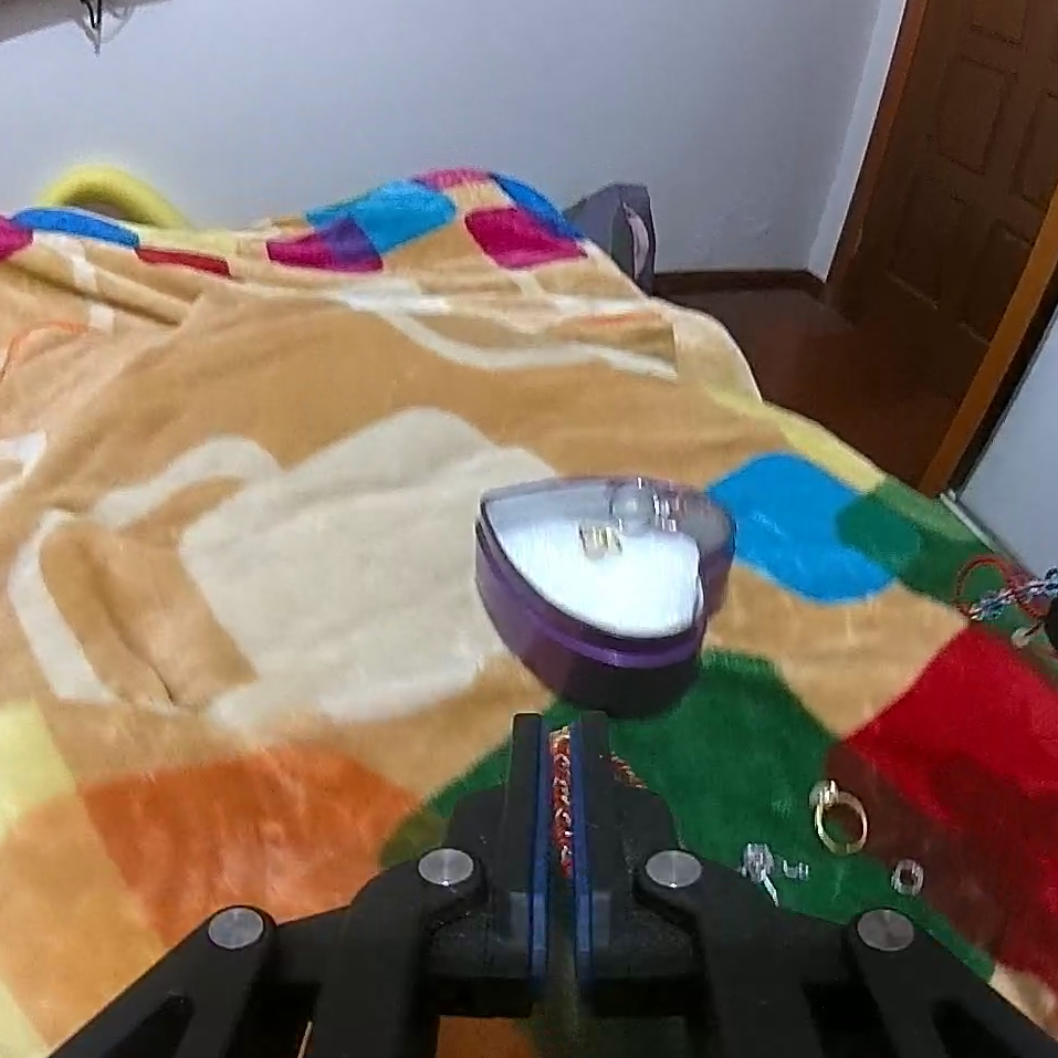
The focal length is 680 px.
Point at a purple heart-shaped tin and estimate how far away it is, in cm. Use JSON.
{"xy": [600, 585], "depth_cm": 24.6}
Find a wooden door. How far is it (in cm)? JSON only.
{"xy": [992, 73], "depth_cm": 118.2}
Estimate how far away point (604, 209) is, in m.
1.365
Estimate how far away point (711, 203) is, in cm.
171.5
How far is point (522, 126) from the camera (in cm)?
131.5
